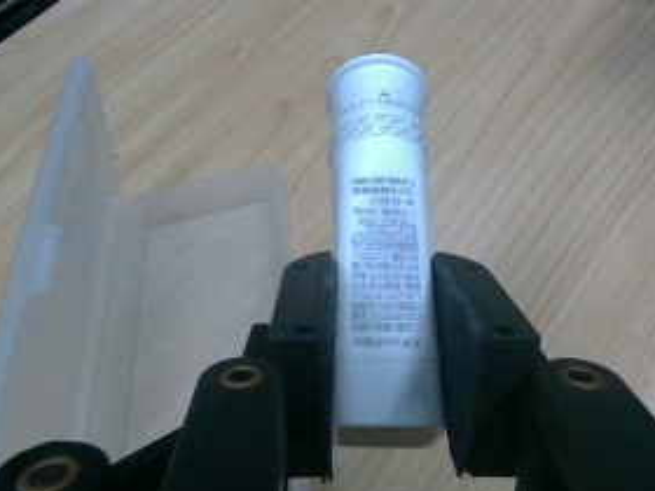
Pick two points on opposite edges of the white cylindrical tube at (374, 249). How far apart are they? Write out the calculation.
Real size ≈ 1.9 cm
Edge pixels: (336, 250), (430, 249)
Apparent size = sqrt((430 - 336)^2 + (250 - 249)^2) = 94 px
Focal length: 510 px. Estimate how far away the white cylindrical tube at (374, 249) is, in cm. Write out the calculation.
Distance from the camera = focal length * real size / apparent size = 510 * 1.9 / 94 = 10.3 cm
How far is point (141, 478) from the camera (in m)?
0.07
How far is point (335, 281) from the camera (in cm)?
9.8
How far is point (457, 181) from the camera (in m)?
0.22
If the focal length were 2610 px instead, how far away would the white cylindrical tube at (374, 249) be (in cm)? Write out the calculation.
Distance from the camera = focal length * real size / apparent size = 2610 * 1.9 / 94 = 52.8 cm
